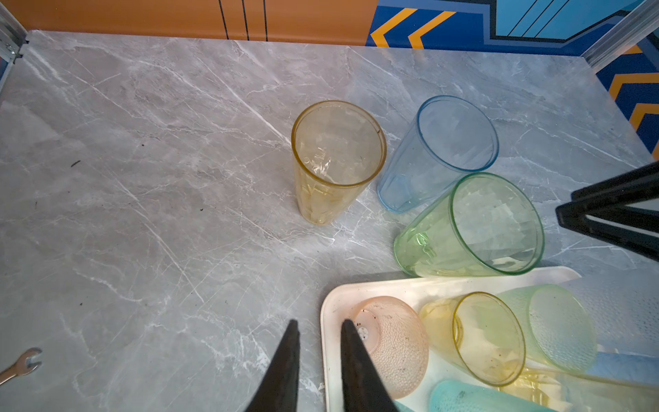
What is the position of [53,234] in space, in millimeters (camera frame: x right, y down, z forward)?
(-312, 36, 269)

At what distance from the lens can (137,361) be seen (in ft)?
0.785

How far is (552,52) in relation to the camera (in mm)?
564

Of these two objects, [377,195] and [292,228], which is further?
[377,195]

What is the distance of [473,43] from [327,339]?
0.635m

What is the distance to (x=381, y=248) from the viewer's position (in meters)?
0.317

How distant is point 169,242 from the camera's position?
28.3cm

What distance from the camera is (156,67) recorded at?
14.68 inches

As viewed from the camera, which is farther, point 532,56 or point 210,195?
point 532,56

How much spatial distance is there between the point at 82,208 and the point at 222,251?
17.7 cm

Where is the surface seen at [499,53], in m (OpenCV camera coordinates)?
(0.394, -0.306, 0.512)

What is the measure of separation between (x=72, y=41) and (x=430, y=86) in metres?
0.613

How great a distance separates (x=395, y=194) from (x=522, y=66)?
0.489 m

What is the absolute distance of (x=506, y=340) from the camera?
0.227 m

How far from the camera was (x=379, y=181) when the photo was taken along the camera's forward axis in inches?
13.13

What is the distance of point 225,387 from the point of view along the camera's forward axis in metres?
0.242

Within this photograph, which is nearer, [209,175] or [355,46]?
[209,175]
